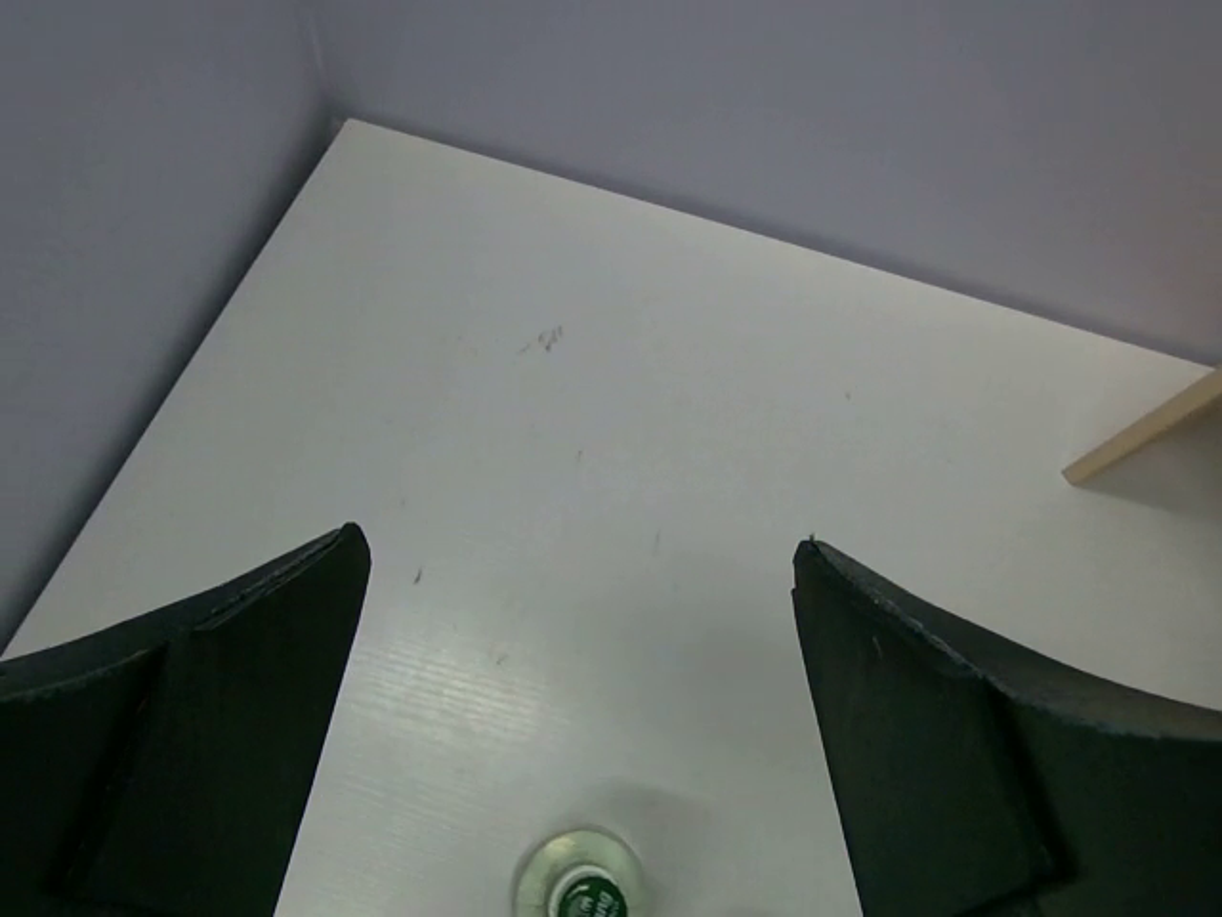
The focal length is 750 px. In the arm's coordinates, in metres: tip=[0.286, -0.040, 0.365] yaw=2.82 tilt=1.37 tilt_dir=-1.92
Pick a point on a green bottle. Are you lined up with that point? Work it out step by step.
Green bottle: at (583, 874)
Where the gripper would land if lowered vertically: (516, 757)
Gap right in the picture ~ 0.026 m
Gap up in the picture ~ -0.061 m
Picture right, in the arm's axes = (cos(yaw), sin(yaw)) = (cos(2.82), sin(2.82)) = (-0.949, 0.316)
Picture up, in the arm's axes = (-sin(yaw), cos(yaw)) = (-0.316, -0.949)
Move = gap right * picture right + gap up * picture up = 0.026 * (-0.949, 0.316) + (-0.061) * (-0.316, -0.949) = (-0.005, 0.066) m
Target = tip + move = (0.286, -0.040) + (-0.005, 0.066) = (0.281, 0.026) m
Length of the move = sqrt((-0.005)**2 + 0.066**2) = 0.066 m
Lined up (within 0.02 m)? 0.066 >= 0.02, so no
